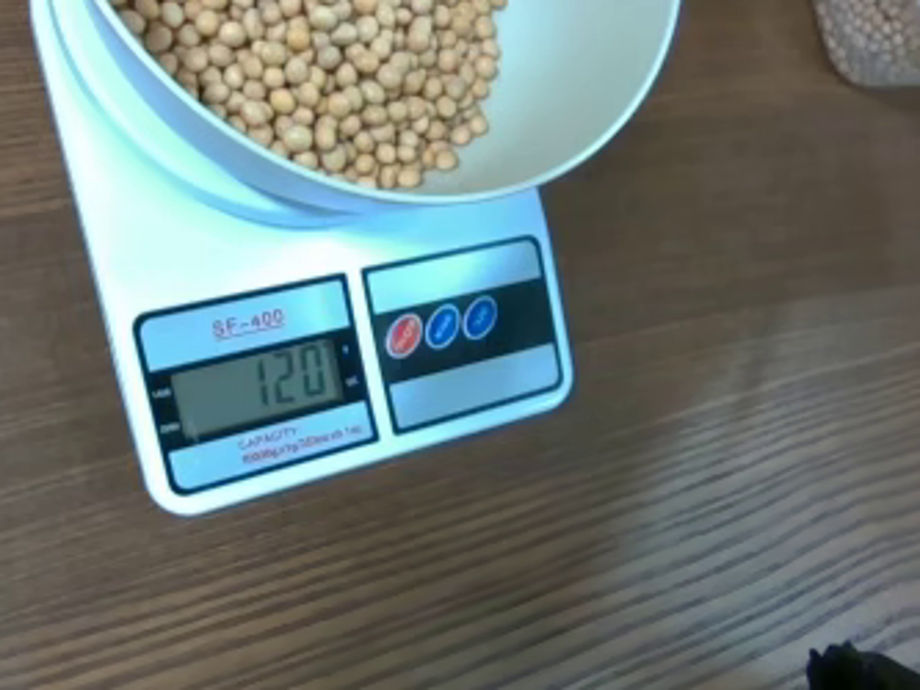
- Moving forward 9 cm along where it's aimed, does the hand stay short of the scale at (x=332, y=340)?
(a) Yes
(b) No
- a
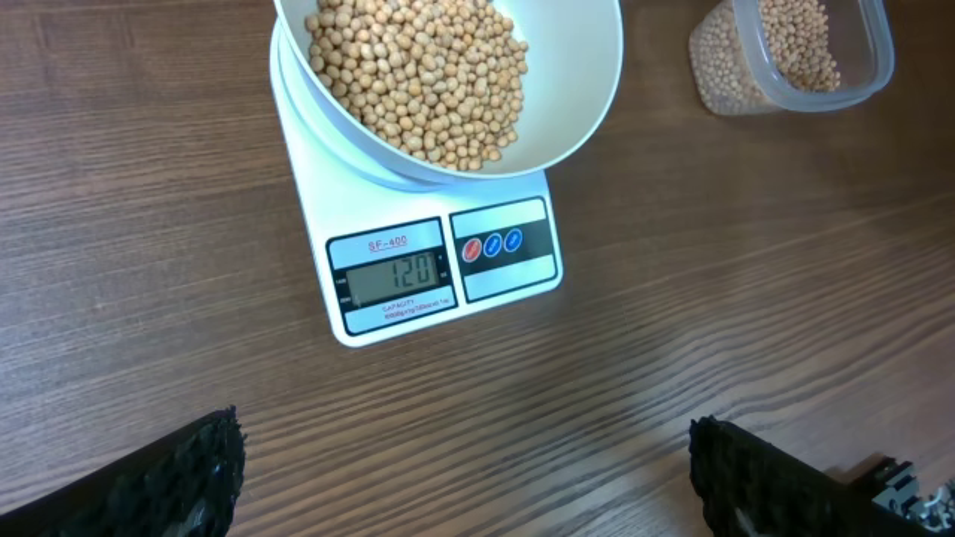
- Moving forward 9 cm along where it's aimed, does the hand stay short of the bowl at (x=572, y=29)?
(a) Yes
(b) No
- a
